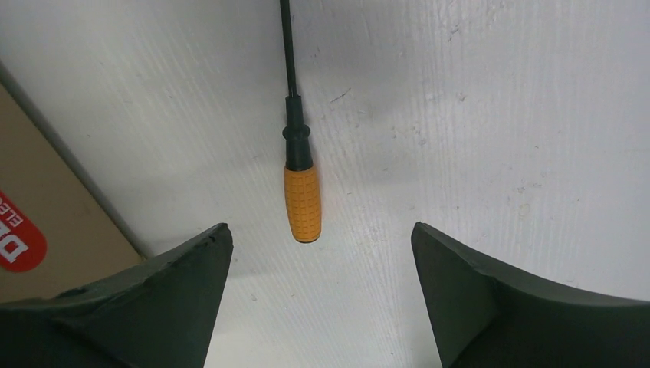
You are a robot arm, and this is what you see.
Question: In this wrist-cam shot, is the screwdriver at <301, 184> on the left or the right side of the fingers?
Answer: left

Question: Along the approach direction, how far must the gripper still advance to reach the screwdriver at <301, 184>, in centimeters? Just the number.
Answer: 4.3

